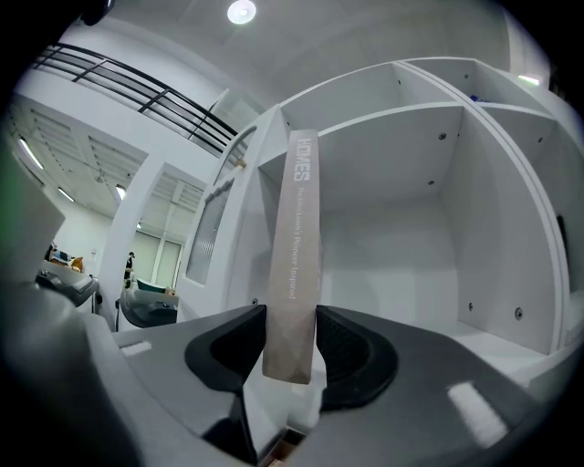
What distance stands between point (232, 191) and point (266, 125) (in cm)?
24.1

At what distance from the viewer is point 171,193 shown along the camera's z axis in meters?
2.023

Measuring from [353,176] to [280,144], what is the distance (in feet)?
0.777

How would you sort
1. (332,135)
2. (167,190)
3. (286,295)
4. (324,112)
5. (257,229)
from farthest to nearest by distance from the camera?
(167,190) > (324,112) > (257,229) > (332,135) > (286,295)

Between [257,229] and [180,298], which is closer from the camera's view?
[257,229]

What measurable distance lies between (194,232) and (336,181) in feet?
1.418

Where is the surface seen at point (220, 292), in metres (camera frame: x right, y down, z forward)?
(-0.114, 0.091, 0.196)

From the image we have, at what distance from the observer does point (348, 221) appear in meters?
0.378

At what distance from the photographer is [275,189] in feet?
1.047

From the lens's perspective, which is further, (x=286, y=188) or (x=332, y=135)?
(x=332, y=135)

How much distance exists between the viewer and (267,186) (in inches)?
11.90

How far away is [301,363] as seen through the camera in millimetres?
88

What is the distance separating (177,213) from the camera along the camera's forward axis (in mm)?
2756

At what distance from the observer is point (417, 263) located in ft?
0.812

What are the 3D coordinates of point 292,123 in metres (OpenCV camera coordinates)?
(0.001, -0.427, 0.443)

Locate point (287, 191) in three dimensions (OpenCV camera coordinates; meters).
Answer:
(-0.004, -0.040, 0.126)

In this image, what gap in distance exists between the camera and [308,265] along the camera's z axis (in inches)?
4.33

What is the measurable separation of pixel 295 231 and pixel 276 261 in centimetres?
3.0

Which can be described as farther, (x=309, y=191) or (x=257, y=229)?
(x=257, y=229)

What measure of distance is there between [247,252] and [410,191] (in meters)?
0.408

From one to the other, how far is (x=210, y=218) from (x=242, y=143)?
1.010 feet

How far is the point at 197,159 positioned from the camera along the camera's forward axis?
4.577ft

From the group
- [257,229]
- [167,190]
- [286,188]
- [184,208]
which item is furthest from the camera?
[184,208]
